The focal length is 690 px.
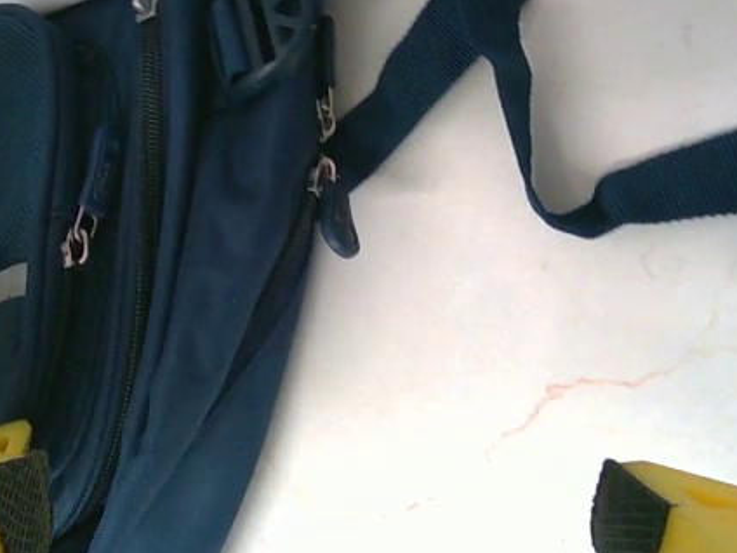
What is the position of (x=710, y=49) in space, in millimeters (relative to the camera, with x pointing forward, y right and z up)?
(176, 86, 57)

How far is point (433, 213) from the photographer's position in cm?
21.4

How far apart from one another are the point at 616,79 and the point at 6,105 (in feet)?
0.59

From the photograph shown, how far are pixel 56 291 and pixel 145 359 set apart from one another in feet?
0.11

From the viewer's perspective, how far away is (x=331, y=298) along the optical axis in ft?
0.77

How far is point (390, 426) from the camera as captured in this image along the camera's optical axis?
0.734 ft

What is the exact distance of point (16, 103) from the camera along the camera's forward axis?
0.654 feet

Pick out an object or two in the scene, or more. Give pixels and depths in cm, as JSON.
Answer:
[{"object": "loose strap", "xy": [508, 61], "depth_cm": 19.1}]

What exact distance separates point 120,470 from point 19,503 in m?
0.12

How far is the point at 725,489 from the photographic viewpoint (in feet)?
0.28

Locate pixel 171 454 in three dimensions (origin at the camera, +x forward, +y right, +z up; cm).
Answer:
(19.8, -5.8, -5.2)

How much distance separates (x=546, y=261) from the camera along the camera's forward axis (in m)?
0.20

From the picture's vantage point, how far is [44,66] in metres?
0.20

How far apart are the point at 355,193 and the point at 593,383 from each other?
0.09 meters

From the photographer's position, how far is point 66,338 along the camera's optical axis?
7.75 inches
